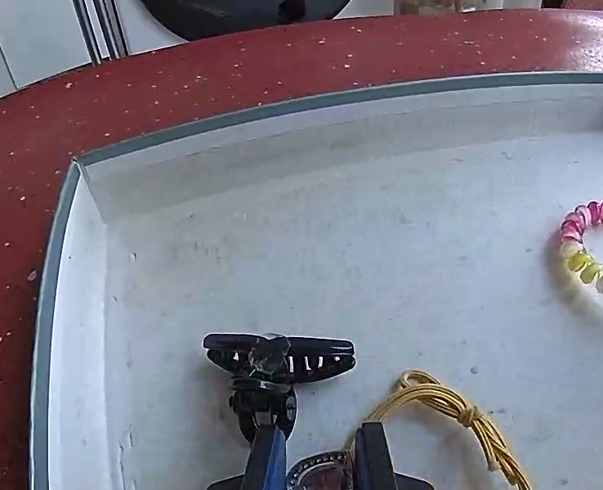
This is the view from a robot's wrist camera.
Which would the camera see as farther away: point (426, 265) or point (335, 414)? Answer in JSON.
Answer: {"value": "point (426, 265)"}
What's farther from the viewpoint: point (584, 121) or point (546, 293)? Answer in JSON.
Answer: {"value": "point (584, 121)"}
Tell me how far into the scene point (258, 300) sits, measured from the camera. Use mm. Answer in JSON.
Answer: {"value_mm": 164}
